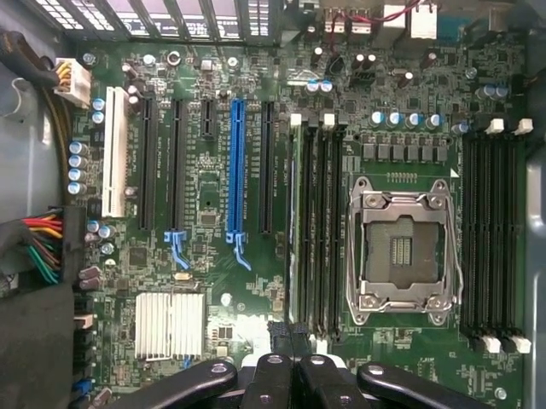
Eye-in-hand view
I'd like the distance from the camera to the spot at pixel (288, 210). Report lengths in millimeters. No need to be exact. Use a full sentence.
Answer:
Measured from the camera, the spot at pixel (288, 210) is 234 millimeters away.
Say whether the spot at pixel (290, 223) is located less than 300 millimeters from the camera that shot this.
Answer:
yes
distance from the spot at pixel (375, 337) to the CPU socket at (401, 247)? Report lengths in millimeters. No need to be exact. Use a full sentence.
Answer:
The Euclidean distance from the spot at pixel (375, 337) to the CPU socket at (401, 247) measures 66 millimeters.
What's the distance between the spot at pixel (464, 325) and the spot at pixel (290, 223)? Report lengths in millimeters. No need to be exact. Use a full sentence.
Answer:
The direct distance between the spot at pixel (464, 325) and the spot at pixel (290, 223) works out to 141 millimeters.
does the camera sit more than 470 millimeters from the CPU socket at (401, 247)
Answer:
no
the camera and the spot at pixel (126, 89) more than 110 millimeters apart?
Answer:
yes
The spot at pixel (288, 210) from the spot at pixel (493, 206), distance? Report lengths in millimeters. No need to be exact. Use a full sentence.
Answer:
The segment joining the spot at pixel (288, 210) and the spot at pixel (493, 206) has a length of 145 millimeters.
